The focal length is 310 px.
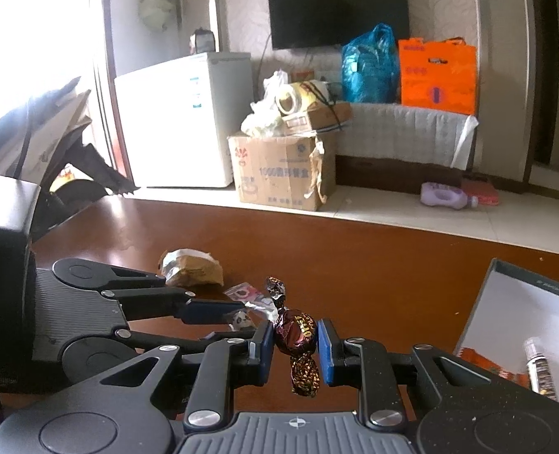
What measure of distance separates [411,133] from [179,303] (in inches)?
63.01

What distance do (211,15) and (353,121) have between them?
1.49 meters

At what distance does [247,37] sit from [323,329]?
7.915 feet

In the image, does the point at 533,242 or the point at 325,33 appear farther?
the point at 325,33

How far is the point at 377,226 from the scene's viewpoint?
450 mm

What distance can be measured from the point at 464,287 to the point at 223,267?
300 millimetres

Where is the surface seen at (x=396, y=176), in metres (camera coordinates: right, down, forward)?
(0.659, -0.295, 1.654)

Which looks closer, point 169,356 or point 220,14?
point 169,356

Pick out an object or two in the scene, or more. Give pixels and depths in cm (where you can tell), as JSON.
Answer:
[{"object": "white cap", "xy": [533, 347], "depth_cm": 19.2}, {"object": "orange packet", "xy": [491, 366]}]

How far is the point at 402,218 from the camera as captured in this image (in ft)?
4.55

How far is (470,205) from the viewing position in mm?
1429

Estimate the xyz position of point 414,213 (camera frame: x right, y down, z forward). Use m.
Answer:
(0.662, -0.073, 1.424)

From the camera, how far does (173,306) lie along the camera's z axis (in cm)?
19.5

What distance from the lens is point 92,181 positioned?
117.8 cm

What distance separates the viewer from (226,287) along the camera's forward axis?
0.36 metres

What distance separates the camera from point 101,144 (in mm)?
2096

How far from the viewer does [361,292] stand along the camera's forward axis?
0.33 m

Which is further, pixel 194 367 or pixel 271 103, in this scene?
pixel 271 103
